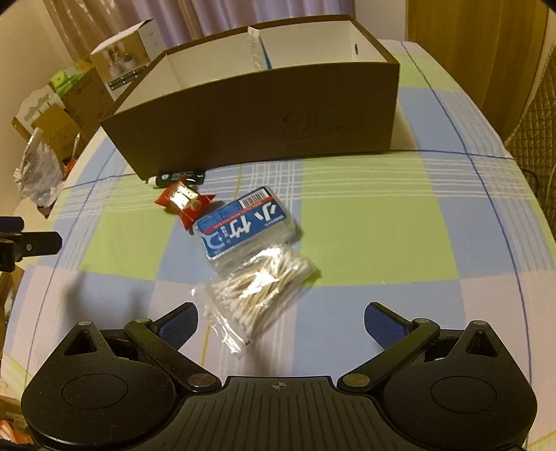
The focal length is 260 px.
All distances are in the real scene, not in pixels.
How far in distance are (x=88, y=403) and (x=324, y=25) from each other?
50.6 cm

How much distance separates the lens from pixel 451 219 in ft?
0.747

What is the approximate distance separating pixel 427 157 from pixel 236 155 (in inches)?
9.22

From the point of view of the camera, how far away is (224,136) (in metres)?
0.284

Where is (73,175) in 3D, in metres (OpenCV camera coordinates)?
(-0.426, -0.111, 0.423)

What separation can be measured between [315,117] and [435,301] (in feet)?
0.698

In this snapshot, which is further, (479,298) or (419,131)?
(419,131)

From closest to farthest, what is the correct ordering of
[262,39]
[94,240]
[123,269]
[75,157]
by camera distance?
[123,269], [94,240], [262,39], [75,157]

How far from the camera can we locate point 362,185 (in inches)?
10.71

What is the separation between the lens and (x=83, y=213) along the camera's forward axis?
34.5cm

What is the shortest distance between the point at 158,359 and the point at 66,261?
36.1 cm

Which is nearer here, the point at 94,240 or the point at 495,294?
the point at 495,294

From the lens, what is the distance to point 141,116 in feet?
0.821

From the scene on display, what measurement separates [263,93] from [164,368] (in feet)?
0.803

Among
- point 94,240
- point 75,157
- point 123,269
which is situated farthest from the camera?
point 75,157

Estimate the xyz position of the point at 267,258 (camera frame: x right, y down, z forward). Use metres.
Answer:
(-0.009, 0.027, 0.217)

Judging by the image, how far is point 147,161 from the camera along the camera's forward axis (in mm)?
311

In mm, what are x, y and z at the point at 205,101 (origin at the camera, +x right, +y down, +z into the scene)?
(-74, -128, 242)

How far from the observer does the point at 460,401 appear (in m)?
0.038

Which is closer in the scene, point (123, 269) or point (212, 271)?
point (212, 271)

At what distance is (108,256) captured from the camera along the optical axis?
0.281m

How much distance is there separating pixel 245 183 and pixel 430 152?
235mm

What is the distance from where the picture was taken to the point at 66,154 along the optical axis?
947 millimetres
